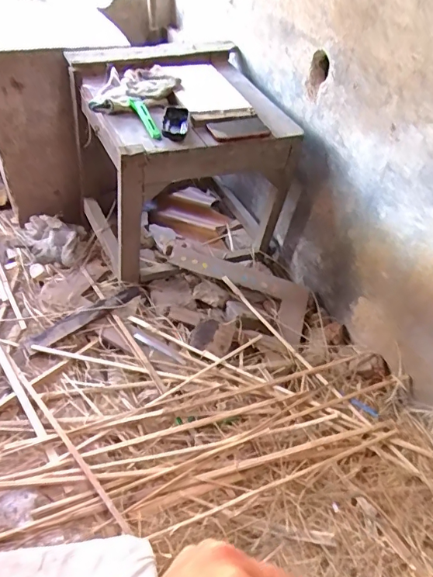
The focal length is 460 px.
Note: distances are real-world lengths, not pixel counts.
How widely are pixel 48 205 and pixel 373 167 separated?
0.894m

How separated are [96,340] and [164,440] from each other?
291 mm

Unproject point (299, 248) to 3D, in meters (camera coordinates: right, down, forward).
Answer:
(0.228, -0.110, 1.262)

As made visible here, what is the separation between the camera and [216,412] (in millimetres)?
966

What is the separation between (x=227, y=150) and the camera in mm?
967

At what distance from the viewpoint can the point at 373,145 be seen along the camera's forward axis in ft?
3.063

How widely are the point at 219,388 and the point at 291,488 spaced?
24.4 cm

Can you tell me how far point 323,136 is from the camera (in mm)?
1064

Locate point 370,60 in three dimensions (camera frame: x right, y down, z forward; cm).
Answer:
(30.1, -44.6, 89.4)

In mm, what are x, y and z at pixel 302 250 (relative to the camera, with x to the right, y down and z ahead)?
(236, -106, 1256)

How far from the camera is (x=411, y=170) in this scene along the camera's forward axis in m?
0.881

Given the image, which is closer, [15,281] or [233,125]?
[233,125]

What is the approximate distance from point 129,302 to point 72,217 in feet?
1.376

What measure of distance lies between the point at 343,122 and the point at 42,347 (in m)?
0.808

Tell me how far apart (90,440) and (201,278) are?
0.518m

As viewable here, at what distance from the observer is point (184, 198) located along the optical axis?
1446 millimetres

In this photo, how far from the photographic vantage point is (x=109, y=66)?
1050 millimetres

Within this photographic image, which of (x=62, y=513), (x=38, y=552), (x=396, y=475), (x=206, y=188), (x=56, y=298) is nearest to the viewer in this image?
(x=38, y=552)

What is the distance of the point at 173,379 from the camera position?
0.995 meters

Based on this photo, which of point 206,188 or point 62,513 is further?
point 206,188

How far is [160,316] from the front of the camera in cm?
112.2

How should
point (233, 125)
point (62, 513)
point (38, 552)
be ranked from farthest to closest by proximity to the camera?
point (233, 125)
point (62, 513)
point (38, 552)

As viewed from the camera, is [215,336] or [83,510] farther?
[215,336]
